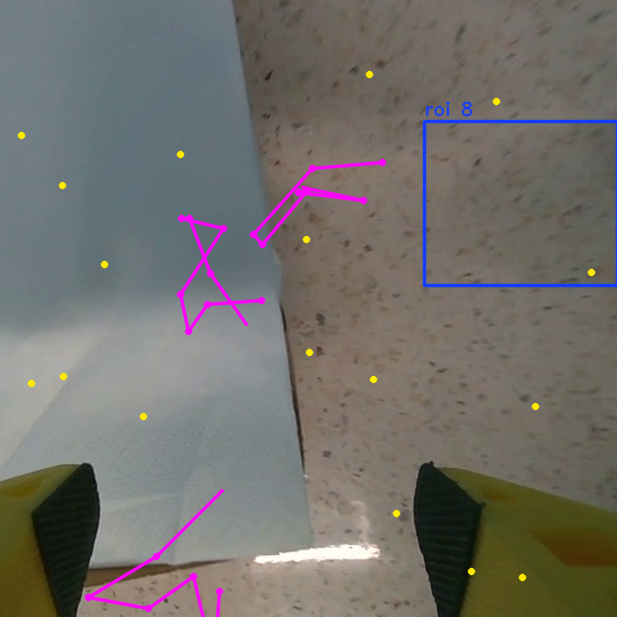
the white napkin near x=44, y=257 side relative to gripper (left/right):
left
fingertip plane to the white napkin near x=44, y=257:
4 centimeters
